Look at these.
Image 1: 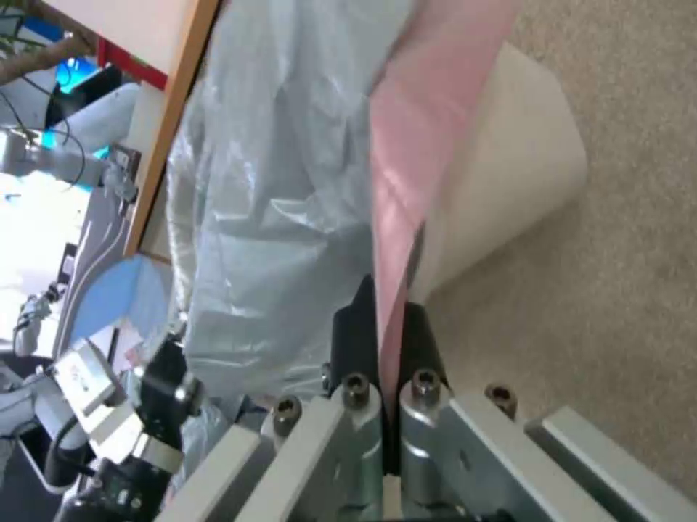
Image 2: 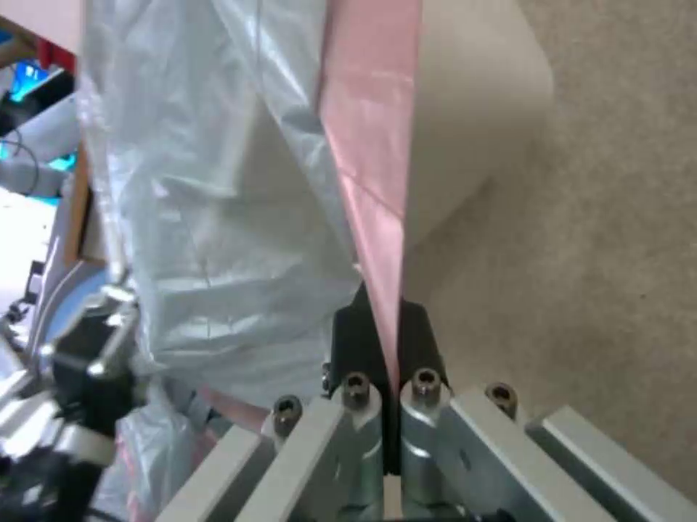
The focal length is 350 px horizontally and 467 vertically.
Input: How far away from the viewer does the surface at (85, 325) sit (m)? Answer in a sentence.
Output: It's about 0.237 metres away.
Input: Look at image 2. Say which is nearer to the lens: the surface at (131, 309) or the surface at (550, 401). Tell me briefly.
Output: Looks like the surface at (131, 309).
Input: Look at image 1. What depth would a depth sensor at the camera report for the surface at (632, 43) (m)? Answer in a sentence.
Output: Its depth is about 0.419 metres.
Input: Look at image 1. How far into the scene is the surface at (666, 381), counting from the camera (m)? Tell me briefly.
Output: Somewhere near 0.332 metres.
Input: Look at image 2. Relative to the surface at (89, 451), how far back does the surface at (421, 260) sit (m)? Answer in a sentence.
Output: I'd say 0.323 metres.
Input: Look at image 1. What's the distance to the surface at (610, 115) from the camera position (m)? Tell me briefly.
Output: 0.423 metres or so.
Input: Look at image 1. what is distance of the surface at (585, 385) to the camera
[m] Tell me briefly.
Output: Around 0.386 metres.
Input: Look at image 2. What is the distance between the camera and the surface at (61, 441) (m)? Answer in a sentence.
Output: The depth is 0.214 metres.
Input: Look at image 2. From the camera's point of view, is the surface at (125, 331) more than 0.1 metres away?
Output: yes
